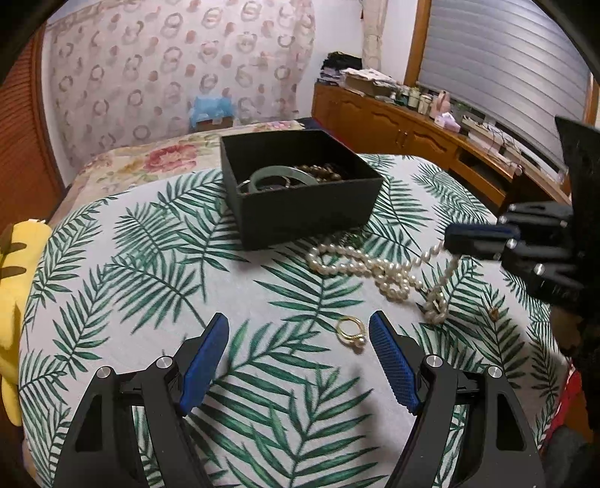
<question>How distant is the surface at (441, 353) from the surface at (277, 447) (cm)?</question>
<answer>13.4</answer>
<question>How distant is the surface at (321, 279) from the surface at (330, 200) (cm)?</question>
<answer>6.4</answer>
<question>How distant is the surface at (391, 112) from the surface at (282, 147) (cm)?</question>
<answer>144.8</answer>
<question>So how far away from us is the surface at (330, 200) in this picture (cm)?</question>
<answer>18.2</answer>
